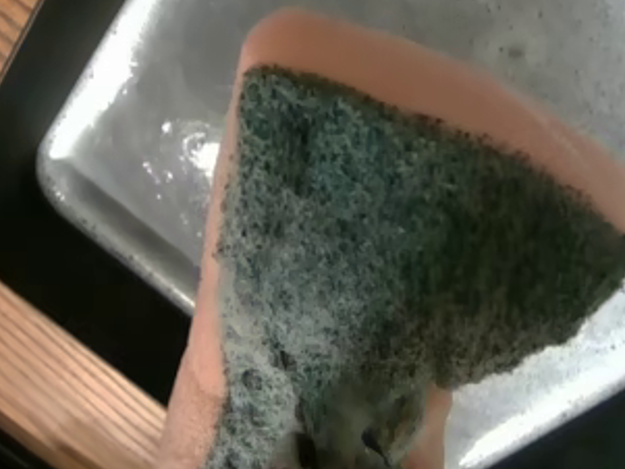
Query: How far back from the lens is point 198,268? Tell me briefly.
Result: Maybe 21.4 cm.
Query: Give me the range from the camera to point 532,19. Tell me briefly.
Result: The depth is 15.6 cm.
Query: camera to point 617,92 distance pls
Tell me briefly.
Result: 15.8 cm or so.
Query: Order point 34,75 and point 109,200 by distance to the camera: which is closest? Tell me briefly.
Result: Point 34,75 is closest.
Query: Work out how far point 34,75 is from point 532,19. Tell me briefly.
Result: About 12.3 cm.
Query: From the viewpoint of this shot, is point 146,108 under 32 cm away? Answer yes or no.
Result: yes
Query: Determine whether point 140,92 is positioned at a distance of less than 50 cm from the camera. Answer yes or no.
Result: yes
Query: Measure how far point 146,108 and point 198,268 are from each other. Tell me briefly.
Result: Estimated: 5.2 cm.
